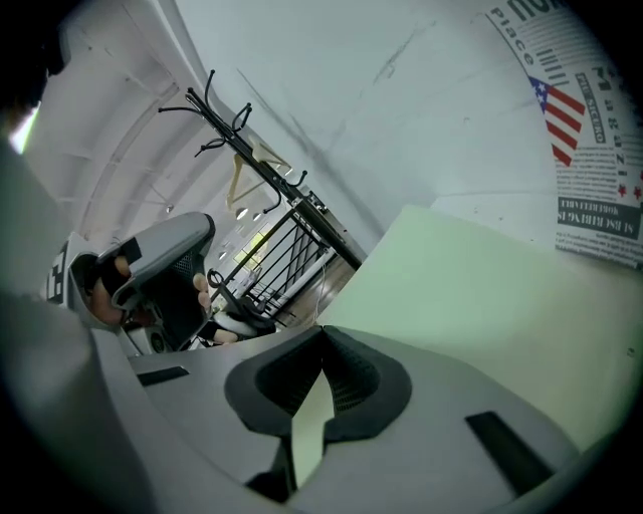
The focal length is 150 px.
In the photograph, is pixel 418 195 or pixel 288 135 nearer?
pixel 418 195

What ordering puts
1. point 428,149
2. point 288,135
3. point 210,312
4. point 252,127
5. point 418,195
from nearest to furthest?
point 210,312 → point 428,149 → point 418,195 → point 288,135 → point 252,127

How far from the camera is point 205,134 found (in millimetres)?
2336

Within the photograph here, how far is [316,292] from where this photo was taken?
6.981ft

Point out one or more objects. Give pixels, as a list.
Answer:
- green cover [483, 292]

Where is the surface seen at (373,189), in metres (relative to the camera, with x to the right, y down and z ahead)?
(0.183, -0.227, 0.496)

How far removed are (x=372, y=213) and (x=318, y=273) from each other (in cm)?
180.3

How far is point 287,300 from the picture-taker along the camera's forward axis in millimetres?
2474

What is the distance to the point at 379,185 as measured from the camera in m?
0.451

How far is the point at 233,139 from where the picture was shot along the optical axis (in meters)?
0.453

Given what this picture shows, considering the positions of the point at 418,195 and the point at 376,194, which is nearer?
the point at 418,195

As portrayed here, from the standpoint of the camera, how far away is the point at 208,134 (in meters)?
2.397

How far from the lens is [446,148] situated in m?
0.193

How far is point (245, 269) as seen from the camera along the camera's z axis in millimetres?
2481

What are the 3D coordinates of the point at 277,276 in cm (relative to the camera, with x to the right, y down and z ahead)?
(-75.7, 40.3, 259.4)

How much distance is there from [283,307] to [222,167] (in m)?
3.983

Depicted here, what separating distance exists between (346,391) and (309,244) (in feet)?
8.462

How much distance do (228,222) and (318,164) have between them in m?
4.531
